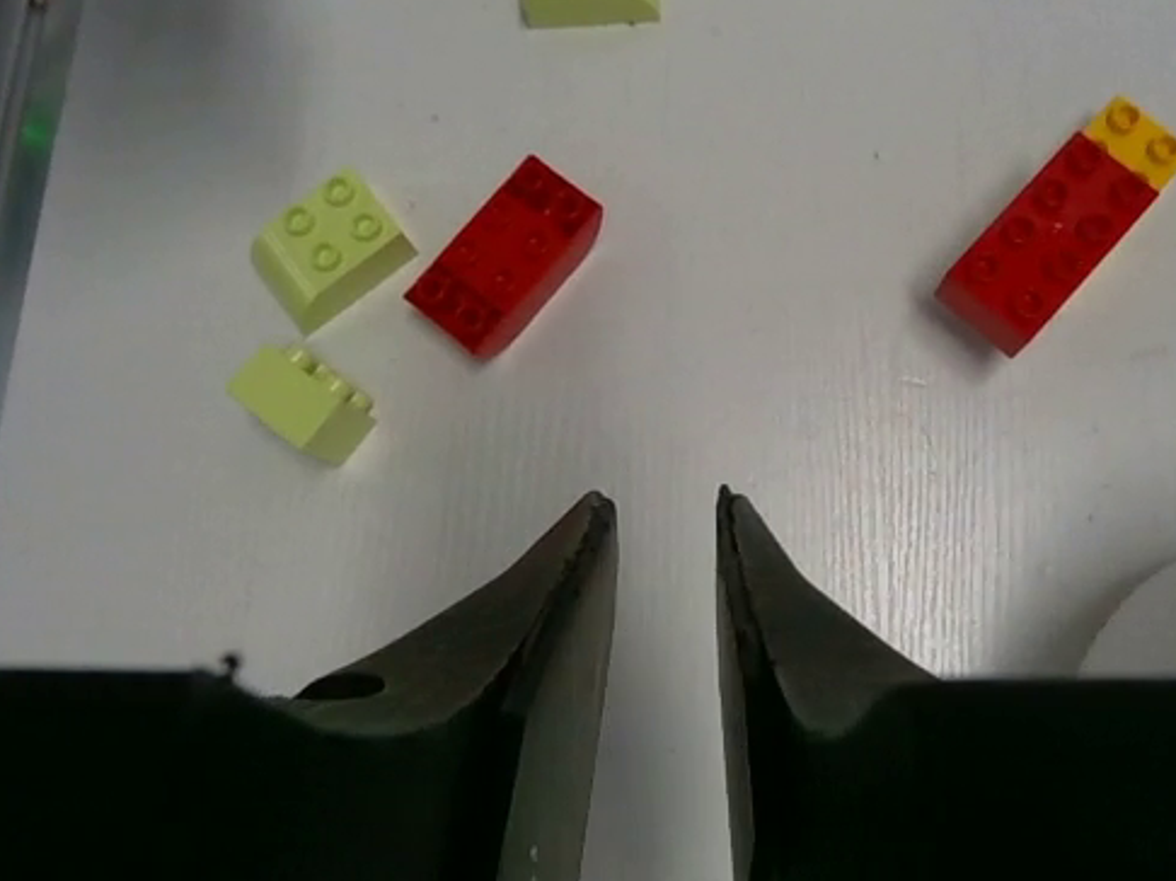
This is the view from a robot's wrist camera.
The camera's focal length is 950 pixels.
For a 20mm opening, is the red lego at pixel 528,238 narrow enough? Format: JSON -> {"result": false}
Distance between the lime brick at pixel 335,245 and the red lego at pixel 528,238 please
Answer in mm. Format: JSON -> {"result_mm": 63}
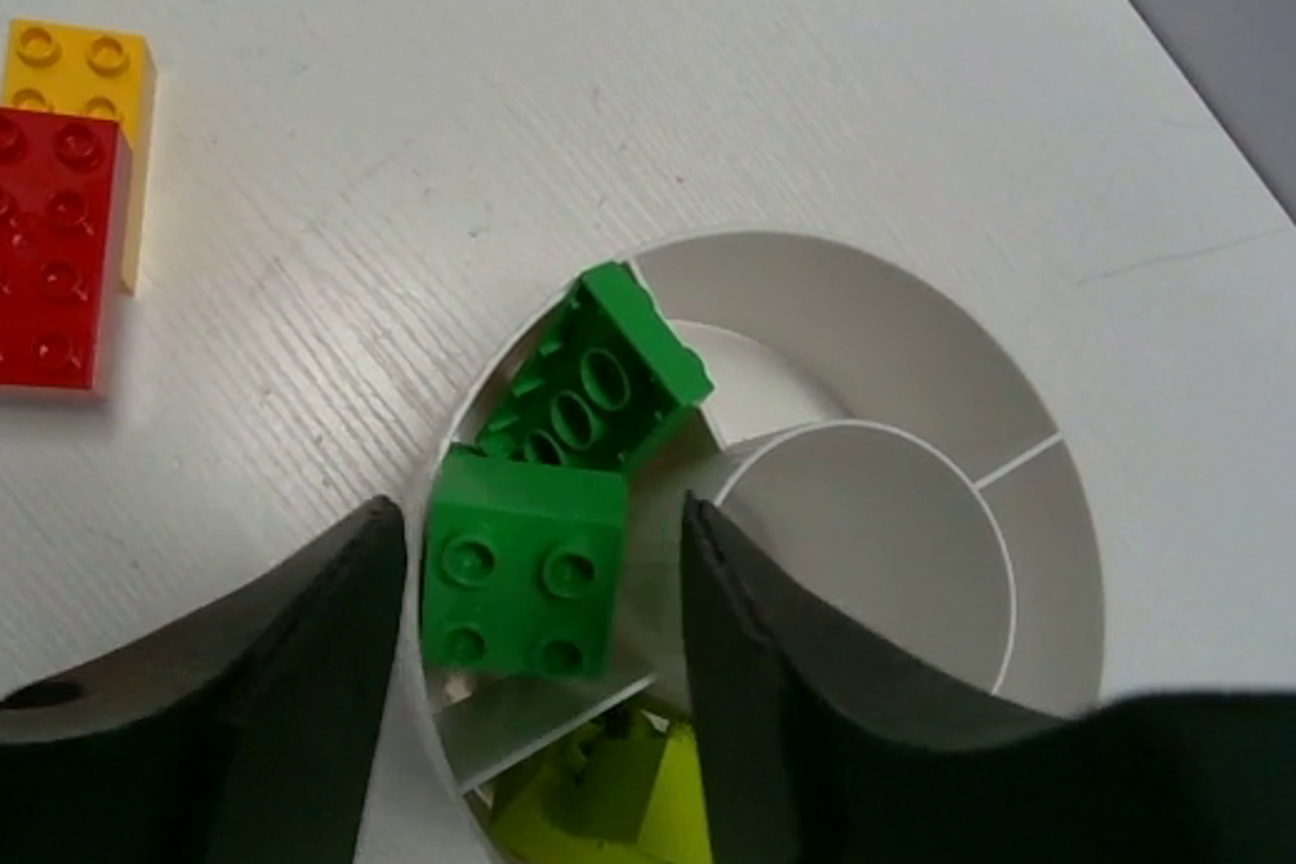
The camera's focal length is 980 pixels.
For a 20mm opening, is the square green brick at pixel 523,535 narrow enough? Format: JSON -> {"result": false}
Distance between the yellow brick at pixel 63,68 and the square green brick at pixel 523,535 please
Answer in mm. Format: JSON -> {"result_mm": 179}
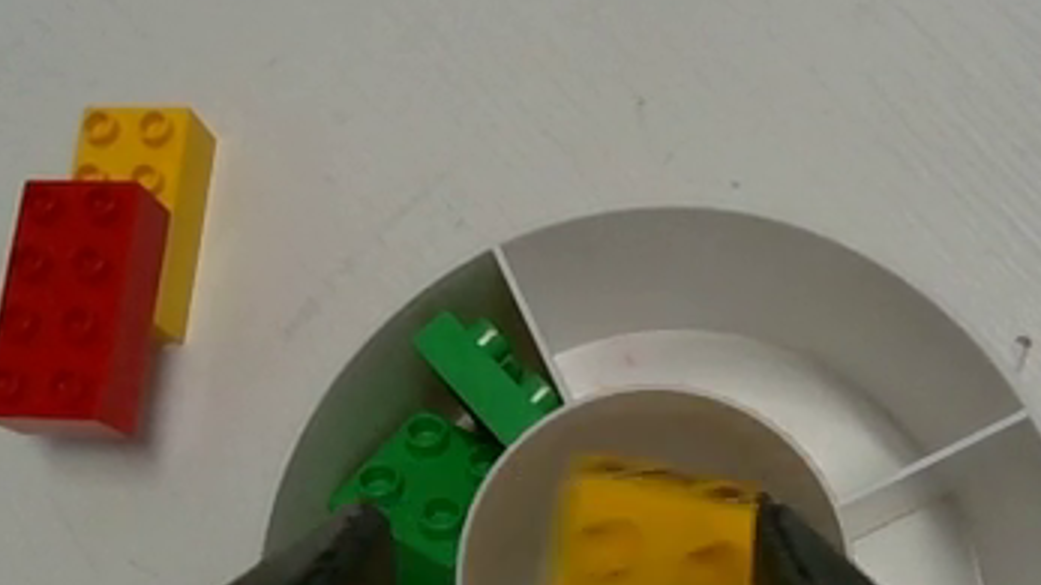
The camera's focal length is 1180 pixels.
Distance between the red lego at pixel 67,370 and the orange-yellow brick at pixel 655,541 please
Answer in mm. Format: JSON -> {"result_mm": 179}
